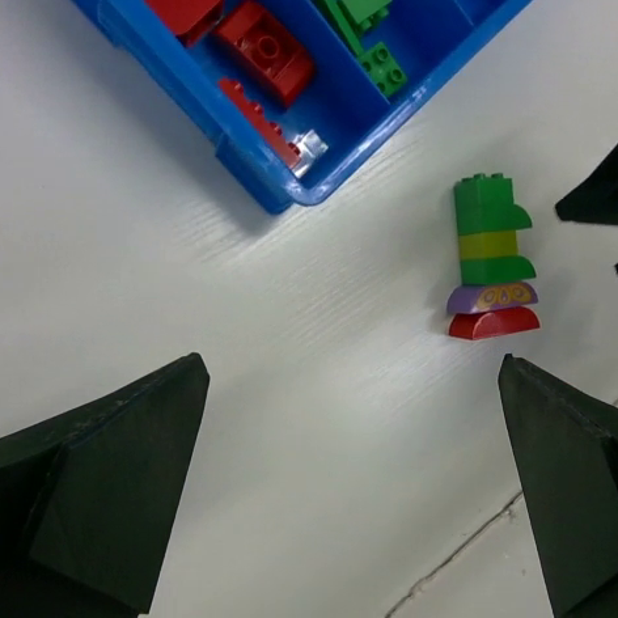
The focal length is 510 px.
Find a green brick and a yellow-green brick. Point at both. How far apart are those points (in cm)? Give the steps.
Green brick: pixel (513, 267), depth ≈ 38.3 cm
Yellow-green brick: pixel (490, 244), depth ≈ 37.4 cm
Difference across the image ≈ 2.6 cm
Depth difference = 38.3 − 37.4 = 0.9 cm
Distance = √(difference across the image² + depth difference²) = √(2.6² + 0.9²) = 2.8 cm
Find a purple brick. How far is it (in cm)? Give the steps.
Location: (469, 300)
Edges: (448, 301), (536, 295)
Span in pixels = √((536 − 448)² + (301 − 295)²) = 88 px
Real span ≈ 6.8 cm
Distance = focal length × real span / span in pixels = 510 × 6.8 / 88 = 39.4 cm
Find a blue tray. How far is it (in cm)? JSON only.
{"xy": [435, 29], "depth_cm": 34.7}
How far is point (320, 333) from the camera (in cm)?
35.7
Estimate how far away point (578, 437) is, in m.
0.09
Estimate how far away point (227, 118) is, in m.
0.25
